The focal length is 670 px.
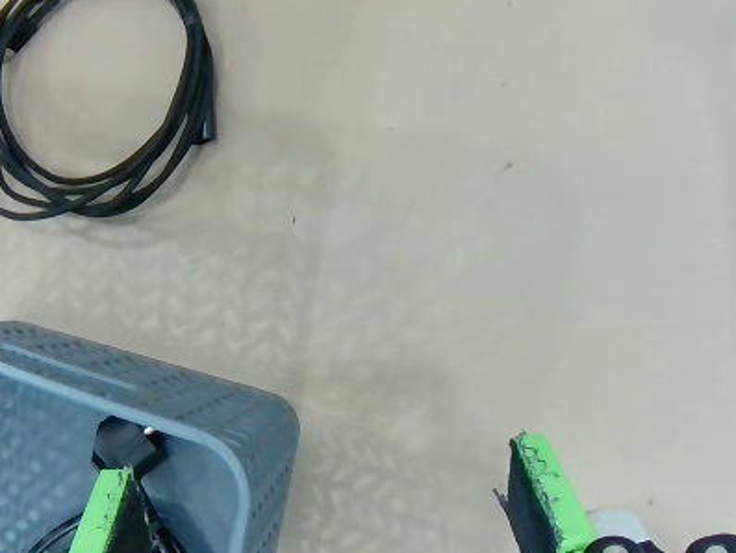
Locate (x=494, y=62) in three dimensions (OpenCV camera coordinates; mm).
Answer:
(68, -114, 342)

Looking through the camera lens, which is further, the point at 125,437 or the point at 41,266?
the point at 41,266

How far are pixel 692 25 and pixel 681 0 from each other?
0.01 metres

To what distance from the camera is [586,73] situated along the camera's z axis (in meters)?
0.34

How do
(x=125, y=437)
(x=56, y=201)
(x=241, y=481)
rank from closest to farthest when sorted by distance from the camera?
(x=241, y=481) → (x=125, y=437) → (x=56, y=201)

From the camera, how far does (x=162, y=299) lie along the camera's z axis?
363mm

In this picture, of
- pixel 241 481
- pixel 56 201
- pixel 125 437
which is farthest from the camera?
pixel 56 201

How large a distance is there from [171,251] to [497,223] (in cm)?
17.8

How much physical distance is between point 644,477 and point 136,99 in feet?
1.17

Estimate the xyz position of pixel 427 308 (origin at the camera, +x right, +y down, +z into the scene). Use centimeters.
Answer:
(3.1, 1.7, 34.8)

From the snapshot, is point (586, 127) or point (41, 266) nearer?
point (586, 127)

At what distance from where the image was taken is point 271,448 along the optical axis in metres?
0.29

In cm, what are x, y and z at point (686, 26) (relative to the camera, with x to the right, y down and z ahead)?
(18.1, -13.8, 33.0)

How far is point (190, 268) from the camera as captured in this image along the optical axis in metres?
0.36

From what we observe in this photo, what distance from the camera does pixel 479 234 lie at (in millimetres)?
344

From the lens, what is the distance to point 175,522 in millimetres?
358

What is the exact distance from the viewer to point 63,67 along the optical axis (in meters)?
0.37

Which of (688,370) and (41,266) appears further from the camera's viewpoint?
(41,266)

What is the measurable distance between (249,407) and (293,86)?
17.2 centimetres

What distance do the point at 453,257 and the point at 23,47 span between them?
0.976 feet

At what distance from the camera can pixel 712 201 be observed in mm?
330

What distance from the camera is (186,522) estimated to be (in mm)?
358

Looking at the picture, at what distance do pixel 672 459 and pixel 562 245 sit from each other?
133 mm
